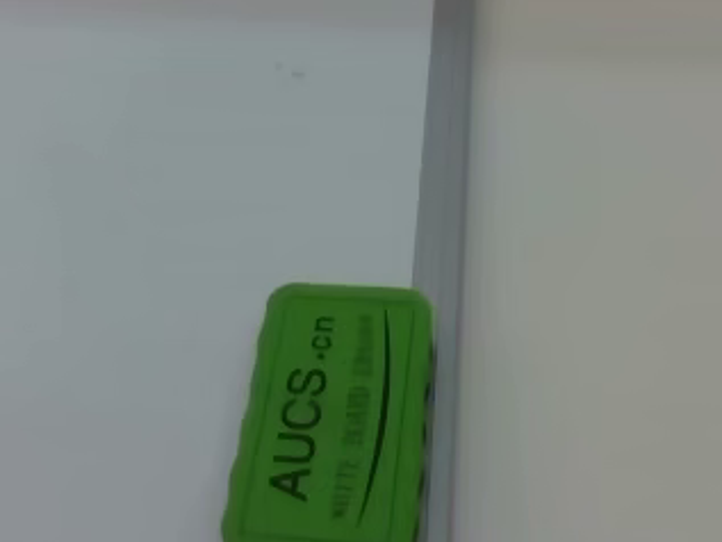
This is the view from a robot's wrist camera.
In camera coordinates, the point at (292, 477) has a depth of 42 centimeters.
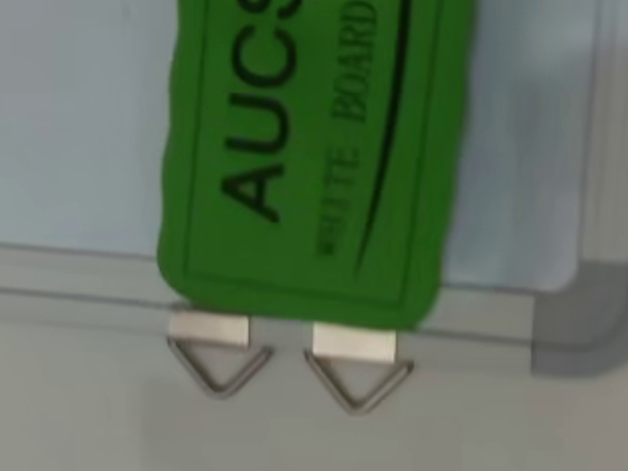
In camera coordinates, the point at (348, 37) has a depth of 26 centimeters.
